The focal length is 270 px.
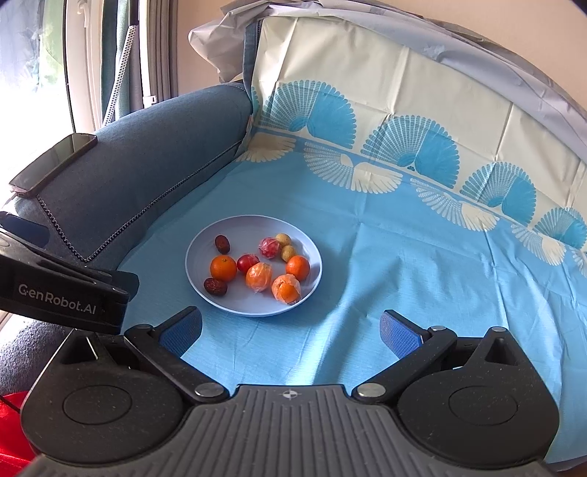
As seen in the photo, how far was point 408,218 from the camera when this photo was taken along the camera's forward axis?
54.8cm

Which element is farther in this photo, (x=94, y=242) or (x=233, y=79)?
(x=233, y=79)

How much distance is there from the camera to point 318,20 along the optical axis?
535 mm

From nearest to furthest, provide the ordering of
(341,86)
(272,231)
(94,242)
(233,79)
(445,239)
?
(94,242) → (272,231) → (445,239) → (341,86) → (233,79)

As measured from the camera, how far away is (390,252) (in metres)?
0.467

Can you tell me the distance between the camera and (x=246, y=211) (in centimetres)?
50.1

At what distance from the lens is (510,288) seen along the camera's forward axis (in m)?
0.421

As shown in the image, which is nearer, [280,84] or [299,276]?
[299,276]

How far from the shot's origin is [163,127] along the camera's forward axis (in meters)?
0.438

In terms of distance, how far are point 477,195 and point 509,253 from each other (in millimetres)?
205

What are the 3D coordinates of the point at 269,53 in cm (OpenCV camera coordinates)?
(-6.2, -52.8, 61.7)

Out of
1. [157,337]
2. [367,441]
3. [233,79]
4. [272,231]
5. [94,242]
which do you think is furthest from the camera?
[233,79]

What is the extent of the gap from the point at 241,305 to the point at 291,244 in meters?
0.131

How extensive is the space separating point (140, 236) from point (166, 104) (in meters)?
0.305

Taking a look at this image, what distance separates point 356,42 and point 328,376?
28.40 inches

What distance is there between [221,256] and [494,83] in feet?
2.473

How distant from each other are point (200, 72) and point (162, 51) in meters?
0.188

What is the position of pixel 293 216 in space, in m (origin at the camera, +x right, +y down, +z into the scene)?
(0.003, -0.055, 0.513)

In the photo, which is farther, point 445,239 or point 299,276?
point 445,239

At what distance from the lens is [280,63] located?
0.616 meters

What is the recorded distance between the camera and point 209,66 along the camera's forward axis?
85.9 centimetres

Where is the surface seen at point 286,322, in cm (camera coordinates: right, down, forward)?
(-0.6, 9.8, 34.3)

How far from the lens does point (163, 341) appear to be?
0.297 ft
